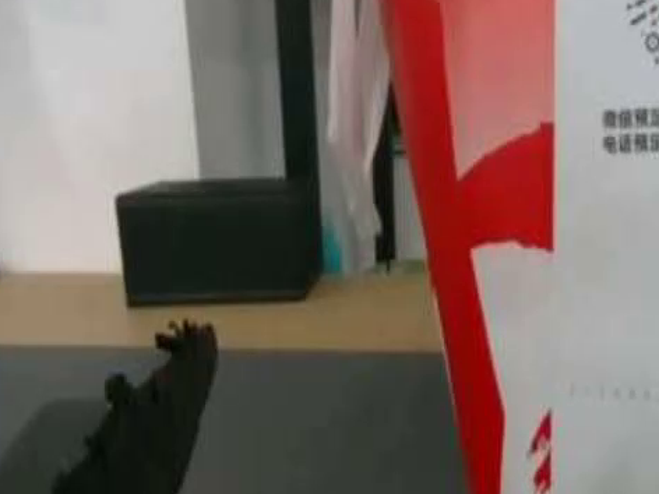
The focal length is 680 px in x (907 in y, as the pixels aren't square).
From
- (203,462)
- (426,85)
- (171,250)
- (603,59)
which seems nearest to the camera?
(603,59)

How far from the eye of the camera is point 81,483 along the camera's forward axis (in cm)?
8.5

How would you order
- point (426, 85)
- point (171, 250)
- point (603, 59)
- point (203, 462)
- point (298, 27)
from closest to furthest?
point (603, 59) → point (426, 85) → point (203, 462) → point (171, 250) → point (298, 27)

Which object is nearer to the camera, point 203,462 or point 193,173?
point 203,462

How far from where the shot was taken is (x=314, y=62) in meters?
1.104

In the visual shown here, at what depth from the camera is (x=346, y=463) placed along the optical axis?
1.394 ft

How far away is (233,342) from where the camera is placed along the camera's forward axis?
0.662 metres

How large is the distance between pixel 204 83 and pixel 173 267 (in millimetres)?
241

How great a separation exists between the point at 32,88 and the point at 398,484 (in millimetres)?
780

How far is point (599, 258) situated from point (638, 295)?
0.015 meters

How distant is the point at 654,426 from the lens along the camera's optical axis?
20.8cm

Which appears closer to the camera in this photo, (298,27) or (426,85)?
(426,85)

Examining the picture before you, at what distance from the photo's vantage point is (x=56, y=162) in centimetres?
100.1

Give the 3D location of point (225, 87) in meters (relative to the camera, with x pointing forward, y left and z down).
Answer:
(1.002, 0.137, -0.161)

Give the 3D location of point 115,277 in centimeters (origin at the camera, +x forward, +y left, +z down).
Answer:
(96.1, 27.6, 3.4)

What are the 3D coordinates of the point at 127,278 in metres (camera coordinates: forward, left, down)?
(0.798, 0.216, 0.029)

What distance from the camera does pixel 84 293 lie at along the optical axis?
0.880 metres

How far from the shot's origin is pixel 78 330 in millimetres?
742

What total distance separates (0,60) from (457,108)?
90.4 centimetres

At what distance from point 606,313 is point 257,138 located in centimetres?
90.3

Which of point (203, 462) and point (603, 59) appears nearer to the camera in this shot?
point (603, 59)

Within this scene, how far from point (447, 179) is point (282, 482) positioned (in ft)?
0.696

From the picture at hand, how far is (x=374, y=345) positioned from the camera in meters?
0.621
